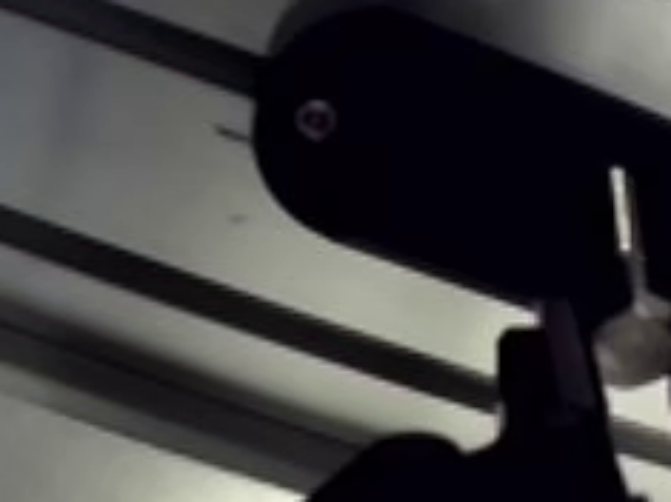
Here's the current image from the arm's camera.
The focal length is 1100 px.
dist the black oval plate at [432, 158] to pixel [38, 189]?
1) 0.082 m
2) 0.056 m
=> 1
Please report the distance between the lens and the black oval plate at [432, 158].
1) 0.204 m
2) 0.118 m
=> 1
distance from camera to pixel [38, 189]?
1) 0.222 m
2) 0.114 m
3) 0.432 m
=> 1
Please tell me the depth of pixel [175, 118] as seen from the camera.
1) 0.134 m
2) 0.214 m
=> 2
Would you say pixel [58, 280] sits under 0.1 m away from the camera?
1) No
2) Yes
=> 1
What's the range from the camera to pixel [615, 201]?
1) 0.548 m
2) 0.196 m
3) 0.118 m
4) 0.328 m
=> 2
